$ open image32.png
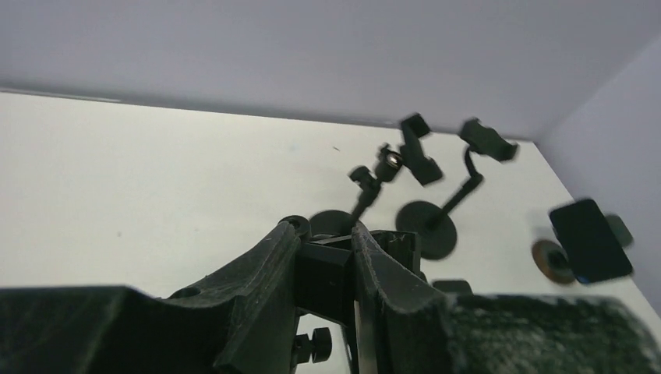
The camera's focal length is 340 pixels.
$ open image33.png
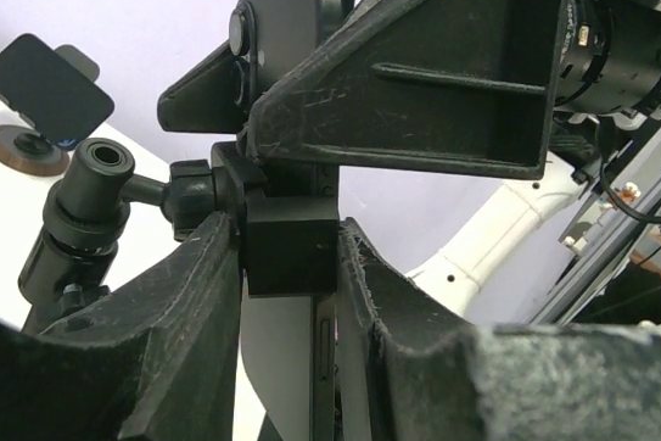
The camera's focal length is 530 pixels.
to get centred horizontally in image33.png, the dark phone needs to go right.
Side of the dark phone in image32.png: right.
